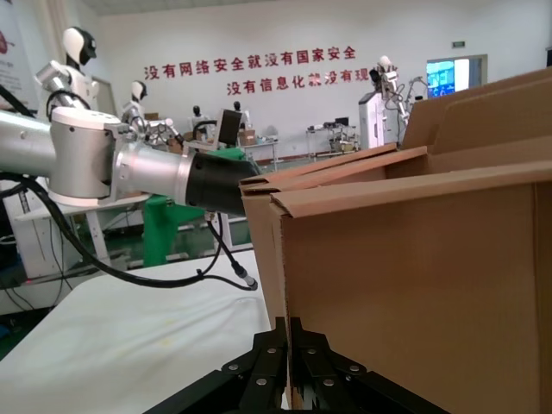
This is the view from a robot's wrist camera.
Does the point at (254, 124) sit beyond the 1000 centimetres mark from the camera?

no

Are the camera and the point at (88, 54) separated by more than 200 centimetres?

no

So which is further, the point at (503, 385) or the point at (498, 109)?

the point at (498, 109)

When you look at this picture and think about how far things are from the camera, which would you say is nearer, the point at (47, 299) or the point at (158, 256)?

the point at (158, 256)

how far is the point at (254, 124) from the point at (498, 109) in real life
A rough figure will do.

462 centimetres

